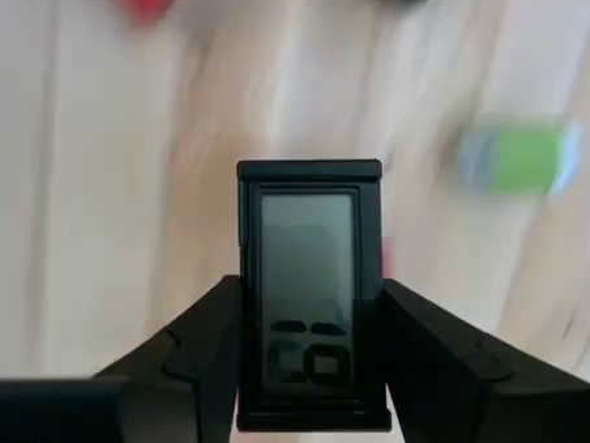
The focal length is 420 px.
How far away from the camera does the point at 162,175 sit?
166 millimetres

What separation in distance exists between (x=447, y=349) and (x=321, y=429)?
3.6 cm

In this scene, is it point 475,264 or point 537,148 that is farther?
point 475,264

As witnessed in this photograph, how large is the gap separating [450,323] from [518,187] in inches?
4.54

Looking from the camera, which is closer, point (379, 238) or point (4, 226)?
point (379, 238)

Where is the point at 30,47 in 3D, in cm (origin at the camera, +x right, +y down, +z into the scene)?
(-9.4, -6.2, 14.5)

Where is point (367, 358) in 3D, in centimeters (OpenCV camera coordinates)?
(1.6, 3.0, 9.3)

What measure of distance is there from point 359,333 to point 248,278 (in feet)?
0.088

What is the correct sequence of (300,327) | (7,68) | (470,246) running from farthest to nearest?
(470,246), (7,68), (300,327)

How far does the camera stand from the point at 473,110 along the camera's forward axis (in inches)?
7.52

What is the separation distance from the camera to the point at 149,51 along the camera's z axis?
0.506 feet

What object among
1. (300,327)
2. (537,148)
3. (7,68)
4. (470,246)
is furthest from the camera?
(470,246)

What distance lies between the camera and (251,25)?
161 mm

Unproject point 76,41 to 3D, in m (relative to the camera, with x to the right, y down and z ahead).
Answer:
(-0.078, -0.065, 0.148)

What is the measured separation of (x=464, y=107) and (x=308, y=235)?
12.9cm

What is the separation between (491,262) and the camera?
0.696ft

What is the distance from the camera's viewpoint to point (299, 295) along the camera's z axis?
9.3 centimetres

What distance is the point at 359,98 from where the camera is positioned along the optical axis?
0.582 ft

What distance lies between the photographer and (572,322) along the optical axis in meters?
0.234

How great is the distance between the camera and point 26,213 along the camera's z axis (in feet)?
0.514

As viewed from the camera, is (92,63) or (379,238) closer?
(379,238)

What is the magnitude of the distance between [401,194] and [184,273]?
101 mm

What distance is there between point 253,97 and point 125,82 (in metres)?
0.048
